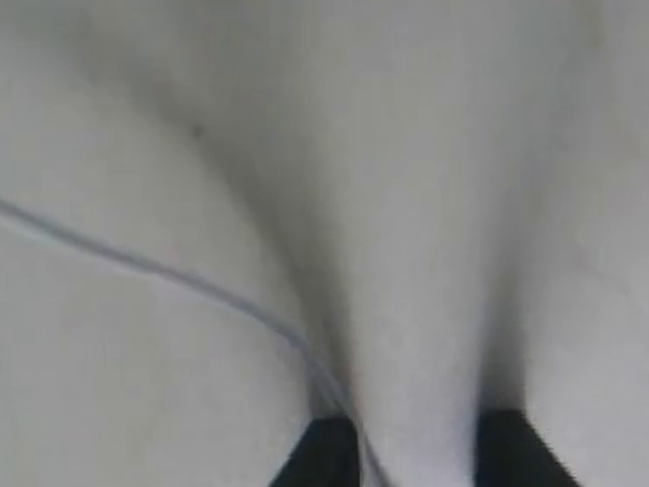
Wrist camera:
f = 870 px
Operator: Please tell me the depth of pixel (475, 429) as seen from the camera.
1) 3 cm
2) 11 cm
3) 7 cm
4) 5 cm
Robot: 2)
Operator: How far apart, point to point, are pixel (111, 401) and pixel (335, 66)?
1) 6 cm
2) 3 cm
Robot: 1)
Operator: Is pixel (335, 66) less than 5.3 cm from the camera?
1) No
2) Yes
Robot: 1)
